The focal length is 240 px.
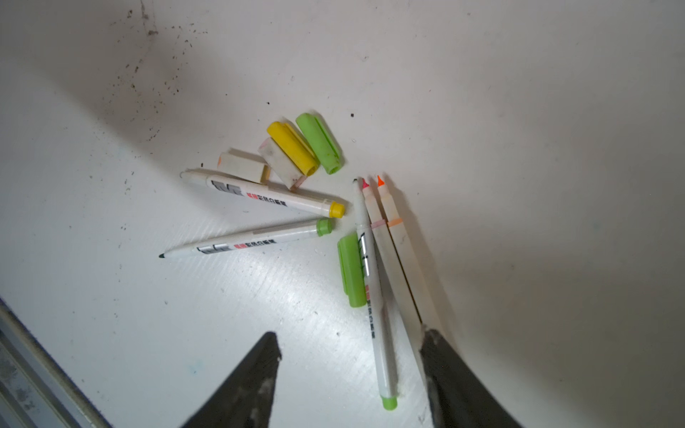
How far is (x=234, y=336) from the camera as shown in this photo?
17.1 centimetres

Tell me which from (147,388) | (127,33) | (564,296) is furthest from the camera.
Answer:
(127,33)

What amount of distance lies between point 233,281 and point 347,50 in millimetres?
175

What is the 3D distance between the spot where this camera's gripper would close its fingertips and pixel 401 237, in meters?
0.066

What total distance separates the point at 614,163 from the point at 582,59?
0.060 metres

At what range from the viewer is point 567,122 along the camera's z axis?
14.1 cm

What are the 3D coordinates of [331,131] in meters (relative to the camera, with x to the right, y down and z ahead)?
(-0.014, -0.050, 0.168)

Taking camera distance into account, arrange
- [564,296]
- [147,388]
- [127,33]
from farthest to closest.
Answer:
[127,33]
[147,388]
[564,296]

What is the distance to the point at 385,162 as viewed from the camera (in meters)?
0.159

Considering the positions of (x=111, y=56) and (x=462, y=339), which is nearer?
(x=462, y=339)

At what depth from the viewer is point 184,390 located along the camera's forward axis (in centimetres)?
17.6

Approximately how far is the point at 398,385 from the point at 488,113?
0.165 metres

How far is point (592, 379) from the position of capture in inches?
5.11

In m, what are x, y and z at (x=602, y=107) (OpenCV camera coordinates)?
(0.144, -0.054, 0.138)

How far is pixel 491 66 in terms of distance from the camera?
15.1cm

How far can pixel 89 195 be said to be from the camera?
20.5 centimetres

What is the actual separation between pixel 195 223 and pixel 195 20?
0.155 metres

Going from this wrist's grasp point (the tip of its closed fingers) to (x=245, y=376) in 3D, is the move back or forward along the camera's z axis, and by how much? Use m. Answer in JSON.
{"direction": "back", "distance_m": 0.026}

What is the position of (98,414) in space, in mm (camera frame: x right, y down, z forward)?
(-199, 151, 188)

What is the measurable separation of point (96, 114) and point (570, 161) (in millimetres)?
360

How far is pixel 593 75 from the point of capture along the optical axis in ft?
0.458

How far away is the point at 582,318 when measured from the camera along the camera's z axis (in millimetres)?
133

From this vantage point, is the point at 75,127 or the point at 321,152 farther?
the point at 75,127

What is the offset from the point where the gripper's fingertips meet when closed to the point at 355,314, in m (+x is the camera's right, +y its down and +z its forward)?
(0.004, 0.015, 0.062)

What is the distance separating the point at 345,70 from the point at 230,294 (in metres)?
0.172

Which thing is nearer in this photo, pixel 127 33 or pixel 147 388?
pixel 147 388

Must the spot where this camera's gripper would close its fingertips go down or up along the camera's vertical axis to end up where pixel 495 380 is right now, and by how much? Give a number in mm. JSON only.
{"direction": "down", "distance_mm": 43}
